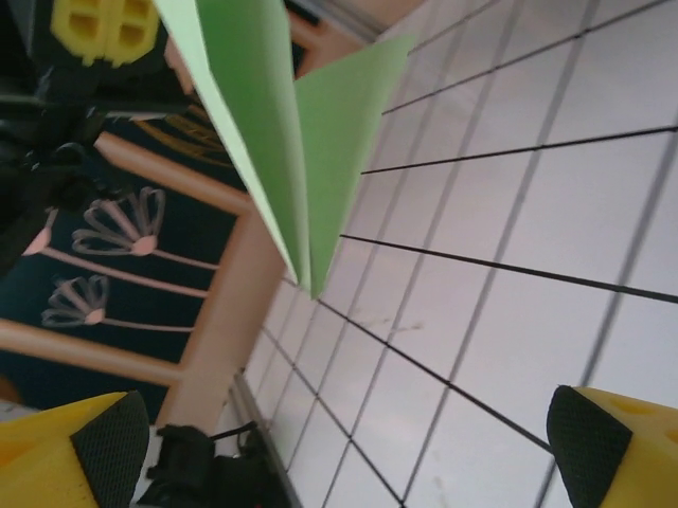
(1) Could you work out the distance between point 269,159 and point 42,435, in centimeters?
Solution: Around 8 cm
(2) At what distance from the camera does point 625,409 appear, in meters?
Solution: Around 0.08 m
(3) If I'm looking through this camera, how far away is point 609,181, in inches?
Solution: Around 10 in
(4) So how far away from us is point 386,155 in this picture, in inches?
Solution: Around 23 in
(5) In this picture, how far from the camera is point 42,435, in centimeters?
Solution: Around 7 cm
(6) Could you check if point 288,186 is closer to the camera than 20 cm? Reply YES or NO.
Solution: YES
